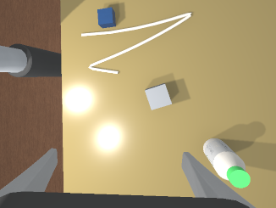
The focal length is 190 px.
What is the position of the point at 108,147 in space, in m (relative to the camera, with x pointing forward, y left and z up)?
(0.485, 0.077, -0.109)

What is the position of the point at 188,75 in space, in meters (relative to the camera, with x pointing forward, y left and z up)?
(0.443, -0.113, 0.066)

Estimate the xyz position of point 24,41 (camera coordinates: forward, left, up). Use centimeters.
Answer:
(129.8, 88.0, 48.4)

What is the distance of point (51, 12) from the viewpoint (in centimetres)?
125.0

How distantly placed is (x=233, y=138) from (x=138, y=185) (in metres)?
0.248

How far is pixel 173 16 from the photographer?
0.425 meters

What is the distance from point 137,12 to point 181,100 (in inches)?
9.15

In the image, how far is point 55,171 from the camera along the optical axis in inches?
56.38

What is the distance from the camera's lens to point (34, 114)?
1.379 m

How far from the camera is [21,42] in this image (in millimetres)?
1301

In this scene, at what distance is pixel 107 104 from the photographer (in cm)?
46.9

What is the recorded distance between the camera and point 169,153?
47.4 centimetres

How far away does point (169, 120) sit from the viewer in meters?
0.462

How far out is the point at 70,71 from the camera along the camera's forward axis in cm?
46.4
